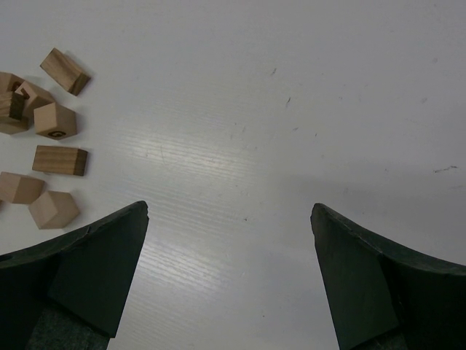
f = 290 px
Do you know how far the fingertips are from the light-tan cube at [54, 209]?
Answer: ~23.2 centimetres
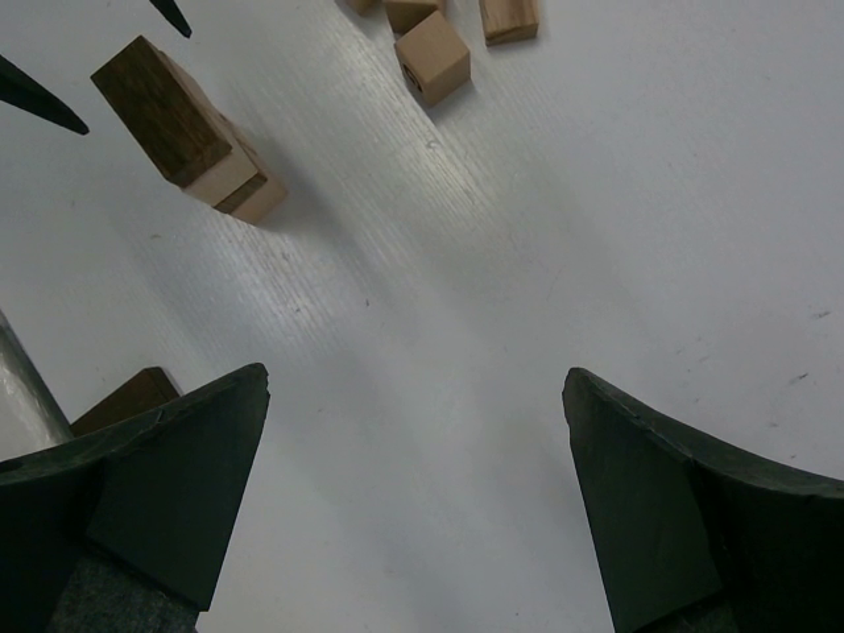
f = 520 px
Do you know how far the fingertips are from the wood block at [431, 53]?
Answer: ~19.7 centimetres
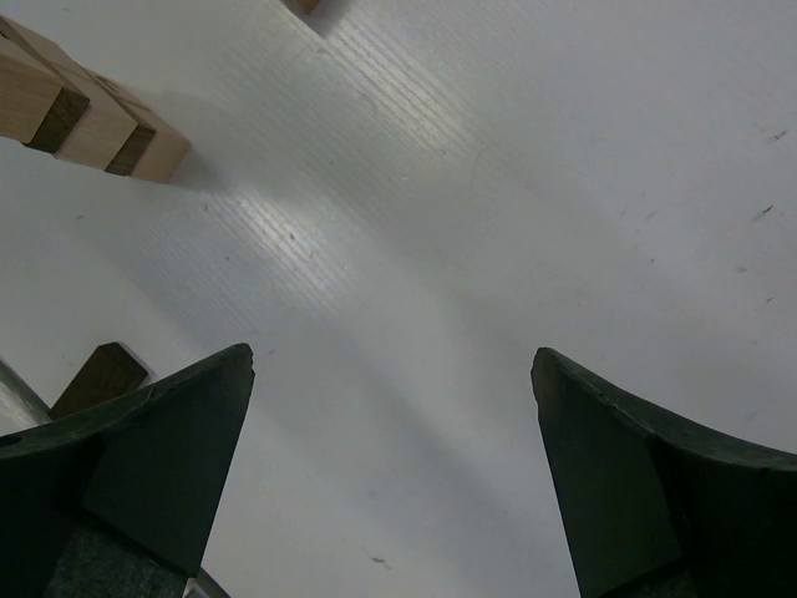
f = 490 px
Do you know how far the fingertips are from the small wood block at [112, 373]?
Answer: ~22.0 centimetres
